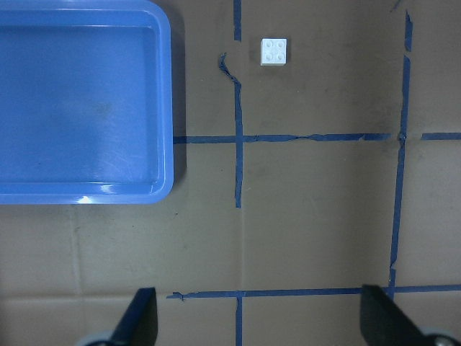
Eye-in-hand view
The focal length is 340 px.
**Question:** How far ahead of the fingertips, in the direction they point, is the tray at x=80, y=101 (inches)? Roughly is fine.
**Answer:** The tray at x=80, y=101: 13 in.

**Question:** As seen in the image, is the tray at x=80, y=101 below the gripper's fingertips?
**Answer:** No.

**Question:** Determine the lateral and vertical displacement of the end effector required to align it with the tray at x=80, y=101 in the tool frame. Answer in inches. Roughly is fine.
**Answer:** Shift 9 in left and 5 in up.

